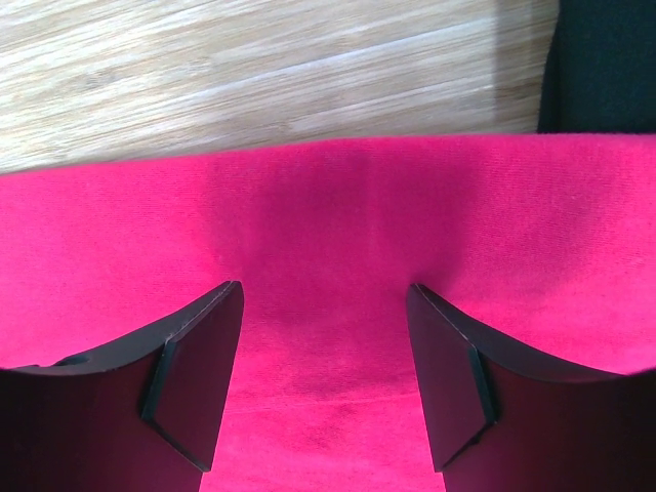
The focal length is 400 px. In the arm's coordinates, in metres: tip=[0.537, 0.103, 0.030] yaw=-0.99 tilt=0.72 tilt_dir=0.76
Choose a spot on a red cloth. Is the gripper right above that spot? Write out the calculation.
Red cloth: at (529, 230)
Going straight down, the gripper lands at: (323, 291)
Offset right in the picture: about 0.068 m
Offset up in the picture: about 0.027 m
Picture right, in the arm's axes = (cos(yaw), sin(yaw)) = (cos(-0.99), sin(-0.99)) = (0.549, -0.836)
Picture up, in the arm's axes = (-sin(yaw), cos(yaw)) = (0.836, 0.549)
Move = offset right * picture right + offset up * picture up = 0.068 * (0.549, -0.836) + 0.027 * (0.836, 0.549) = (0.060, -0.042) m
Goal = tip + move = (0.537, 0.103) + (0.060, -0.042) = (0.597, 0.061) m
Distance to move = sqrt(0.060^2 + (-0.042)^2) = 0.073 m
Lined up (within 0.02 m)? 0.073 >= 0.02, so no
